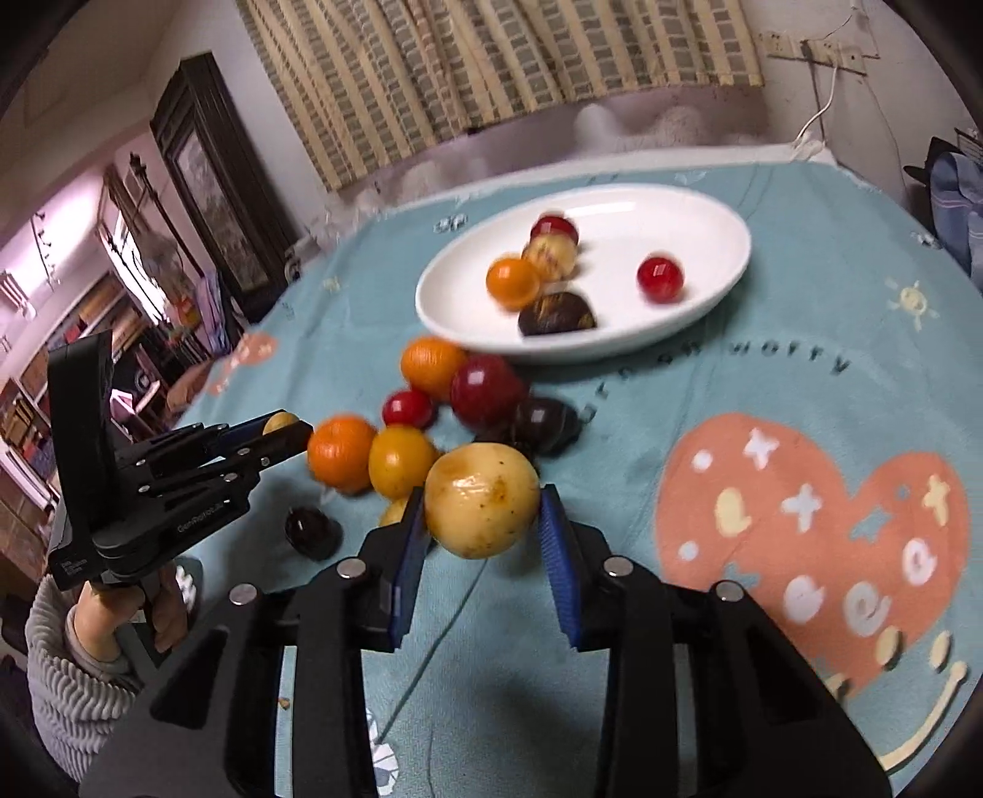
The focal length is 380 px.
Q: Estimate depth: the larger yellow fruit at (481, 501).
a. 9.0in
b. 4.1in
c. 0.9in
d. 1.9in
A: b. 4.1in
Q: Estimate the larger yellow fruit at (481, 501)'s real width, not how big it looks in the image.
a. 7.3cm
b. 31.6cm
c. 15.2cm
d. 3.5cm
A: d. 3.5cm
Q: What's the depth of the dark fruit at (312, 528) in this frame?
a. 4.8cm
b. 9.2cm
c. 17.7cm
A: c. 17.7cm
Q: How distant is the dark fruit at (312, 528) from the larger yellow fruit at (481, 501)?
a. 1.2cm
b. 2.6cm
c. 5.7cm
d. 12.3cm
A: d. 12.3cm
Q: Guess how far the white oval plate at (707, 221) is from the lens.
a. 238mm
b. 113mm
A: a. 238mm
